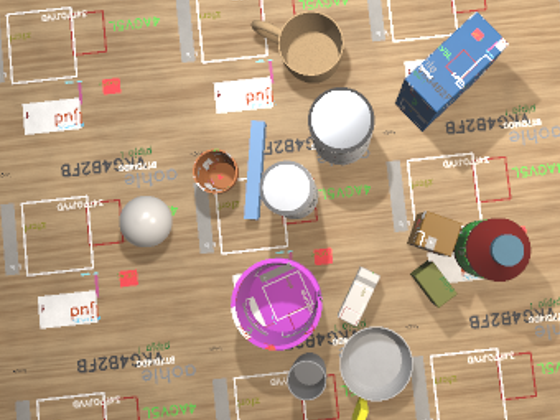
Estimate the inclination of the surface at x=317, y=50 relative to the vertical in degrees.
90 degrees
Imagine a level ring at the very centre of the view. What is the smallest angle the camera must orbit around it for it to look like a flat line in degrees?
85 degrees
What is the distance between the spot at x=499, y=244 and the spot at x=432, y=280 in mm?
101 mm
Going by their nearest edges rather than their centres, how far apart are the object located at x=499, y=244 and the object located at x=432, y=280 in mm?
25 mm
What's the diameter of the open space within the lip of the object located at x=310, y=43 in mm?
67 mm
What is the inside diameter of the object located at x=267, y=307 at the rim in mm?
84 mm
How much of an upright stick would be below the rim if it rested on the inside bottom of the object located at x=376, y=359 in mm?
25 mm
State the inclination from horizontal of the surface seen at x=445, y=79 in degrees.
0 degrees
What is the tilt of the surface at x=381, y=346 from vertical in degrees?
90 degrees
